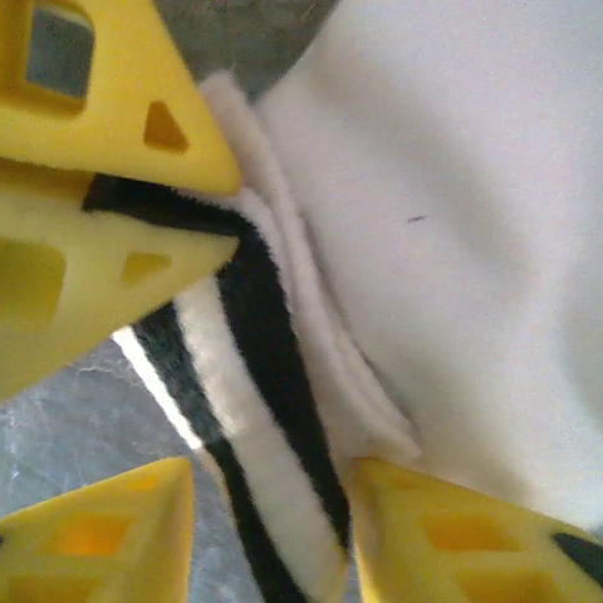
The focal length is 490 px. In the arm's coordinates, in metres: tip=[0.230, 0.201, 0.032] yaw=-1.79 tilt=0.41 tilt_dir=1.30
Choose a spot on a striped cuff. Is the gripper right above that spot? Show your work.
Striped cuff: pixel (255, 377)
Spot straight below the gripper: (274, 482)
Gap right in the image ~ 0.001 m
Gap up in the image ~ 0.030 m
Image right, in the arm's axes = (cos(yaw), sin(yaw)) = (cos(-1.79), sin(-1.79)) = (-0.217, -0.976)
Image up, in the arm's axes = (-sin(yaw), cos(yaw)) = (0.976, -0.217)
Move = gap right * image right + gap up * image up = 0.001 * (-0.217, -0.976) + 0.030 * (0.976, -0.217) = (0.029, -0.007) m
Goal = tip + move = (0.230, 0.201) + (0.029, -0.007) = (0.259, 0.194) m
Distance to move = sqrt(0.029**2 + (-0.007)**2) = 0.030 m
Lined up (within 0.02 m)? 0.030 >= 0.02, so no
